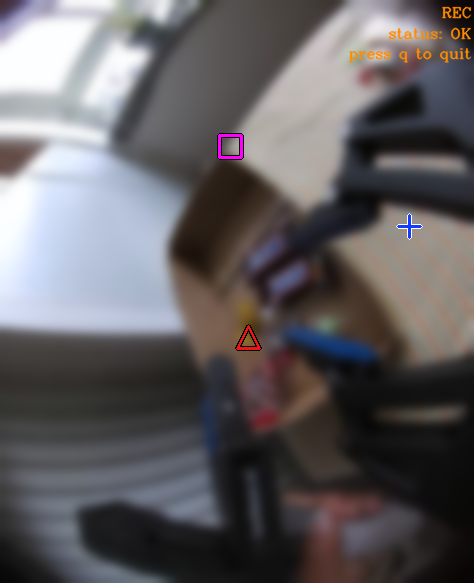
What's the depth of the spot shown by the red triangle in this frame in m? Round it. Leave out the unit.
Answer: 0.25
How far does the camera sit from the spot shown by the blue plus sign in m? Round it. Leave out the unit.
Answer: 0.13
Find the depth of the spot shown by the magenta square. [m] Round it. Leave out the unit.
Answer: 0.31
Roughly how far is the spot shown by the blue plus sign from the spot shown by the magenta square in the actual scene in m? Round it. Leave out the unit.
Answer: 0.30
